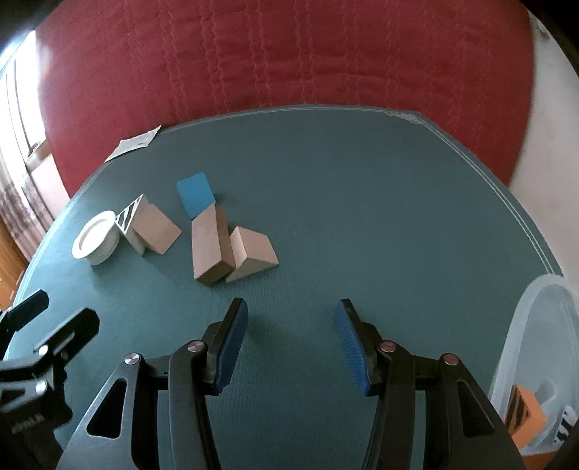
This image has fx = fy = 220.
Operator: If I drew a straight line from the spot at pixel [256, 78] to the spot at pixel [446, 261], how long would it be?
A. 0.759 m
B. 0.467 m
Robot: B
Operator: Roughly how far is the spot at pixel [170, 275] from the spot at pixel [178, 292] in the actual scene?
Robot: 0.018 m
Operator: How far does the camera sit from the spot at pixel [208, 361]?
A. 0.033 m
B. 0.068 m
C. 0.016 m
Robot: B
Operator: What is the true 3D distance from the spot at pixel [154, 184] to the spot at pixel [250, 235]?
A. 0.193 m
B. 0.122 m
Robot: A
Operator: Please report the distance between the lens and the spot at pixel [446, 261].
A. 0.139 m
B. 0.081 m
C. 0.027 m
D. 0.047 m
Robot: A
